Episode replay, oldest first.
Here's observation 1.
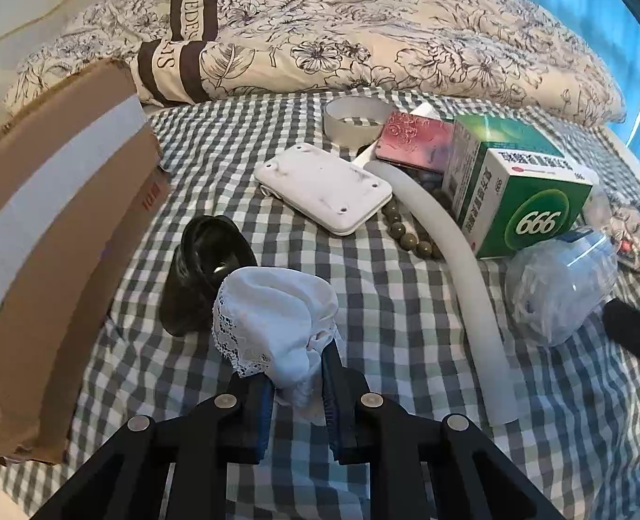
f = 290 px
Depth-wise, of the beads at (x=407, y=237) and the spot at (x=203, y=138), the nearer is the beads at (x=407, y=237).
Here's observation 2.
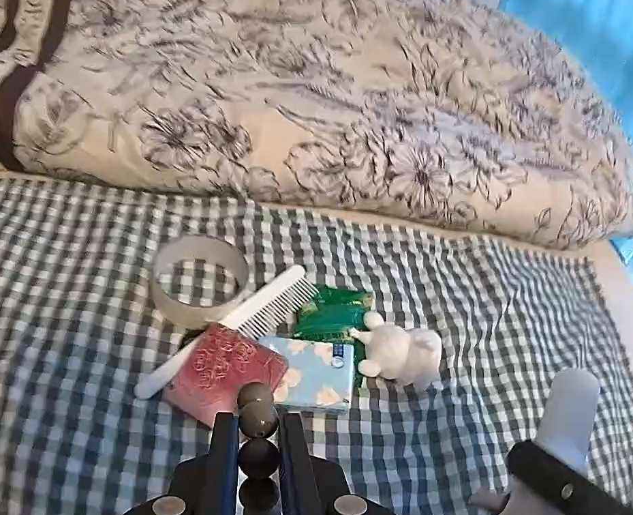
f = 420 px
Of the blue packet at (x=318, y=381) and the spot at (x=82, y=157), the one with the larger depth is the spot at (x=82, y=157).
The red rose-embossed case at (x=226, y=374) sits 0.280 m from the camera.
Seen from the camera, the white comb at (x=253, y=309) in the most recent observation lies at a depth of 0.334 m.
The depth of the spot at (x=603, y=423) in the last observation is 0.361 m.
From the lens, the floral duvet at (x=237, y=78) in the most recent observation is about 0.470 m away.
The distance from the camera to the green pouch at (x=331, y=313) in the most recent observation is 0.347 m.
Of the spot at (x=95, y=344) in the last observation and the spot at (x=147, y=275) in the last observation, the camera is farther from the spot at (x=147, y=275) in the last observation.
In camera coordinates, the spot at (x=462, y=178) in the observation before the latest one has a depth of 0.183 m.
